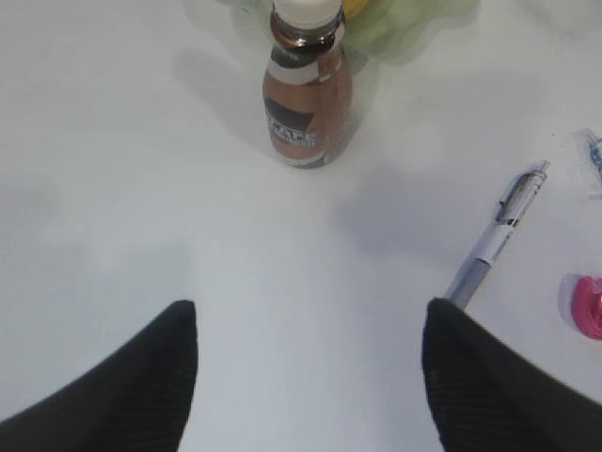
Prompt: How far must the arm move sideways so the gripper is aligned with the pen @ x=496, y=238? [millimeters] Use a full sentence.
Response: The sideways correction needed to align the end effector with the pen @ x=496, y=238 is 134 millimeters to the right.

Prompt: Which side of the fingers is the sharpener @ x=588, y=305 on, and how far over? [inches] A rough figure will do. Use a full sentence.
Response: Lining my fingers up with the sharpener @ x=588, y=305 takes a sideways move of 7 inches to the right.

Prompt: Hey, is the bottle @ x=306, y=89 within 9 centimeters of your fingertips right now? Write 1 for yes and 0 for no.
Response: 0

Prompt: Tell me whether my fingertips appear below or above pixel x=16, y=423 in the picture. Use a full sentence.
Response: In the picture, the fingertips are above pixel x=16, y=423.

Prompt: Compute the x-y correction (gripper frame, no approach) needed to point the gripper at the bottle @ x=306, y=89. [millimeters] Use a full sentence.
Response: Aligning the claw with the bottle @ x=306, y=89 in the gripper's frame takes 1 millimeter to the left and 43 millimeters up.

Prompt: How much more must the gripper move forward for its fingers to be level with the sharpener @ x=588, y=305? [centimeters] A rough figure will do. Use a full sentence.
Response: The fingertips would draw even with the sharpener @ x=588, y=305 after a forward move of 16 centimeters.

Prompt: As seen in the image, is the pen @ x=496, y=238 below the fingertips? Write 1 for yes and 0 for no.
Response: 0.

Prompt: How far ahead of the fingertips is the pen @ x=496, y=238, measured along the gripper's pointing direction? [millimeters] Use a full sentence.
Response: For the fingertips to be even with the pen @ x=496, y=238, the arm must advance 199 millimeters.

